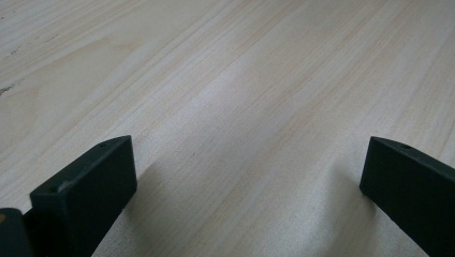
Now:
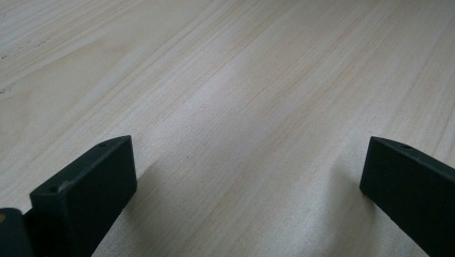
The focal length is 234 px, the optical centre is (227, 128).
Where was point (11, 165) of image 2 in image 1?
[20, 158]
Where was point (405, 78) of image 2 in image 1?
[411, 79]
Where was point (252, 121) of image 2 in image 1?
[258, 119]
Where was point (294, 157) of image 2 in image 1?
[300, 156]
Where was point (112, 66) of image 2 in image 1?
[119, 63]
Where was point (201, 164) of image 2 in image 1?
[207, 160]
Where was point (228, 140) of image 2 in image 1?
[234, 138]
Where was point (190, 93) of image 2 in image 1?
[197, 90]
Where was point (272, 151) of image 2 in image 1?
[277, 149]
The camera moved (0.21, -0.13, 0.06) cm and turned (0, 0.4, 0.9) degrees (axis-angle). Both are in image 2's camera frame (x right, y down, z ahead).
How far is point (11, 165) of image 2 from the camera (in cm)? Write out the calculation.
Match in image 1: (20, 158)
Lens distortion: small
Corrected for the turn = (20, 158) rotated by (0, -0.4, -0.9) degrees = (18, 161)
Shift in x = 18 − 11 = 7 px, too small to triangulate
Estimated depth ≈ 10.2 cm
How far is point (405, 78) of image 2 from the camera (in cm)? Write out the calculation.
Match in image 1: (411, 79)
Lens distortion: small
Corrected for the turn = (411, 79) rotated by (0, -0.4, -0.9) degrees = (408, 76)
Shift in x = 408 − 405 = 3 px, too small to triangulate
Estimated depth ≈ 12.4 cm
